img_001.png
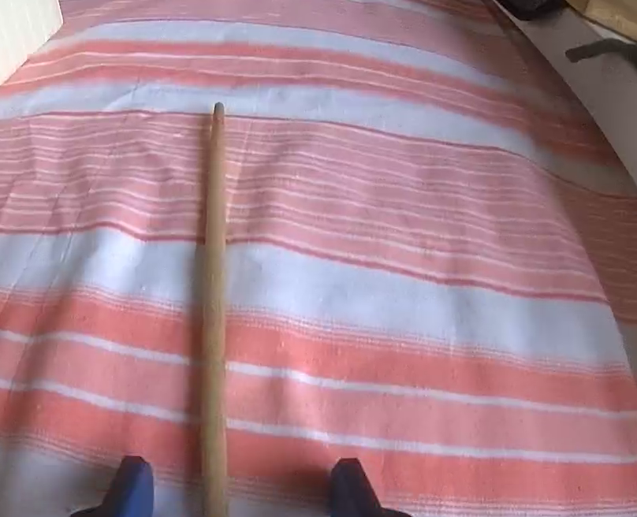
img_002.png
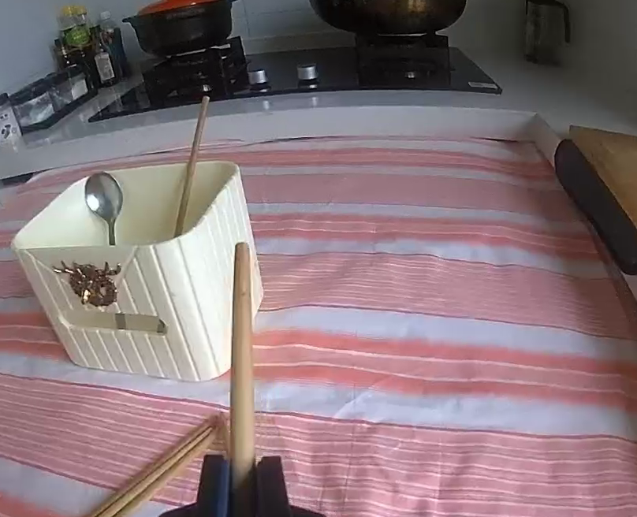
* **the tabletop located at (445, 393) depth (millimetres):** 324
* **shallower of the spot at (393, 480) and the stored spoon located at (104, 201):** spot at (393, 480)
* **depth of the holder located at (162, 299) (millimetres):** 304
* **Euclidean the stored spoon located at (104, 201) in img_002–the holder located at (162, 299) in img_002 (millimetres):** 157
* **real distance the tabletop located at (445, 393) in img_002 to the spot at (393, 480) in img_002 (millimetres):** 80
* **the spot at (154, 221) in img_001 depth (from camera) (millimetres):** 168
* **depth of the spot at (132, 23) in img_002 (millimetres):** 897
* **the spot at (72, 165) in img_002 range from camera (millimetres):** 787
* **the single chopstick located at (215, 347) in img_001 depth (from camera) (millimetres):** 138
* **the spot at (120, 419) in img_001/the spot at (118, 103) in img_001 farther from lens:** spot at (118, 103) in img_001
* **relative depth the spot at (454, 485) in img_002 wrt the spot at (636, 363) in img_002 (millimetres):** -67
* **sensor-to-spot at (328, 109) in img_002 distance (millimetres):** 712
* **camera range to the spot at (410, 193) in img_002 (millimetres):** 574
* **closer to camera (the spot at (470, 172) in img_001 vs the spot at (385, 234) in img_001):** spot at (385, 234) in img_001
